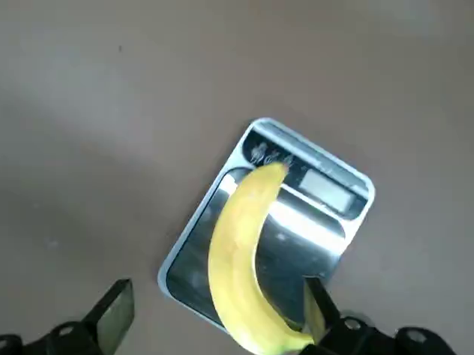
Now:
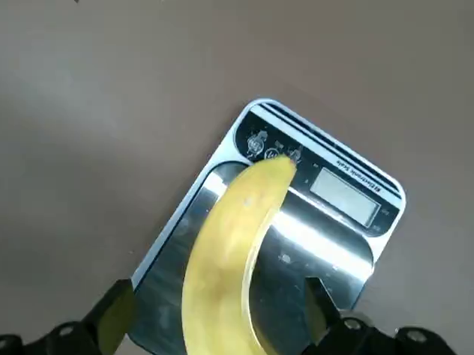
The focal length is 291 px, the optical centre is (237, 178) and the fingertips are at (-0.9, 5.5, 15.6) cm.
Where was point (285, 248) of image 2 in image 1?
[280, 229]
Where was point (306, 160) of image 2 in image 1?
[297, 163]
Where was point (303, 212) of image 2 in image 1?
[293, 203]
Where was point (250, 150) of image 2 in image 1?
[254, 158]
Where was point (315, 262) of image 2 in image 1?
[302, 240]
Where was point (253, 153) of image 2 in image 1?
[256, 159]
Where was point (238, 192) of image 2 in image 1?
[245, 189]
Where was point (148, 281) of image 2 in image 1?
[182, 254]
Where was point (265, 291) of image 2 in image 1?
[266, 260]
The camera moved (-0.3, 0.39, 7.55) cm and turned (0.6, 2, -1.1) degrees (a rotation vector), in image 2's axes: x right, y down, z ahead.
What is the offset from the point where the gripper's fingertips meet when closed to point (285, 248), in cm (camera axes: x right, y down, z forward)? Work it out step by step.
In image 1: (280, 229)
Lens distortion: small
Corrected for the turn = (280, 229) rotated by (-0.6, -2, 1.1) degrees = (269, 233)
Parallax in x = 269 − 285 = -16 px
Pixels from centre = 269 − 237 = 32 px
Depth = (focal length × move right − pixels from centre × move ahead) / parallax = (291 × (-0.3) − 32 × 7.55) / (-16) = (-87.3 − 241.6) / (-16) = -328.9 / (-16) = 20.6 cm
Right of the camera = (x − centre x) × depth / focal length = (285 − 237) × 20.6 / 291 = 3.4 cm
Down from the camera = (y − centre y) × depth / focal length = (248 − 178) × 20.6 / 291 = 5.0 cm
Offset = (right, down, depth) − fingertips = (3.4, 5.0, 20.6) − (-0.9, 5.5, 15.6) = (4.3, -0.5, 5.0) cm
Between the fingers? no
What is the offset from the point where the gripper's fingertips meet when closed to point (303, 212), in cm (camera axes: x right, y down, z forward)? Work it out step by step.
In image 1: (293, 203)
Lens distortion: small
Corrected for the turn = (293, 203) rotated by (-0.6, -2, 1.1) degrees = (282, 207)
Parallax in x = 282 − 303 = -21 px
Pixels from centre = 282 − 237 = 45 px
Depth = (focal length × move right − pixels from centre × move ahead) / parallax = (291 × (-0.3) − 45 × 7.55) / (-21) = (-87.3 − 339.75) / (-21) = -427.05 / (-21) = 20.3 cm
Right of the camera = (x − centre x) × depth / focal length = (303 − 237) × 20.3 / 291 = 4.6 cm
Down from the camera = (y − centre y) × depth / focal length = (212 − 178) × 20.3 / 291 = 2.4 cm
Offset = (right, down, depth) − fingertips = (4.6, 2.4, 20.3) − (-0.9, 5.5, 15.6) = (5.5, -3.1, 4.7) cm
Between the fingers? no
